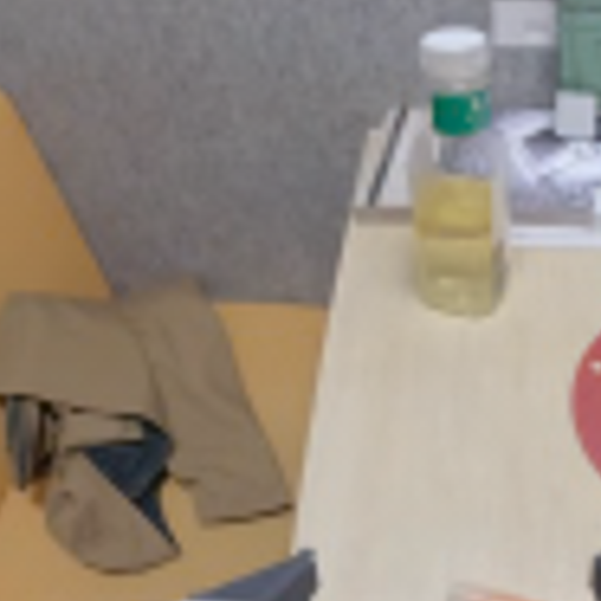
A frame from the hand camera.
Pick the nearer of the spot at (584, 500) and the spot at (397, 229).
spot at (584, 500)
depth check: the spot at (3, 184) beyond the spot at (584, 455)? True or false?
true
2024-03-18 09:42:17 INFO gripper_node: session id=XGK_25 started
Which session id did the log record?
The log recorded session id XGK_25.
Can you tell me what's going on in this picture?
A pale table holds a part-full bottle and some papers, next to an orange-yellow surface with a crumpled brown garment on it, against a grey wall.
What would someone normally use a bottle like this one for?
It is normally used to hold and pour a liquid.
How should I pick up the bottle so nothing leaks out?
Keep it upright with the cap tight.
